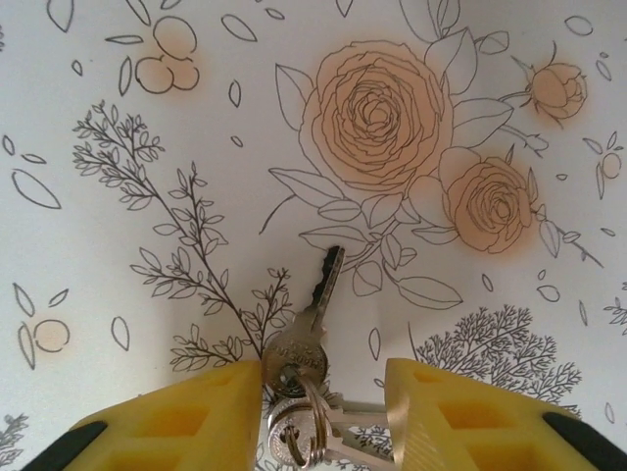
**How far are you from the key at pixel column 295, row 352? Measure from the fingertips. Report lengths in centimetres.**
About 0.9 cm straight-line.

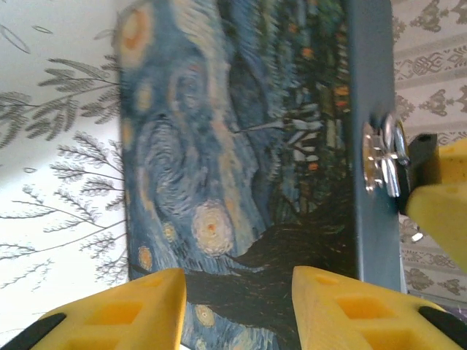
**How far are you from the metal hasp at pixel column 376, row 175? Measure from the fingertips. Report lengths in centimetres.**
About 5.8 cm straight-line.

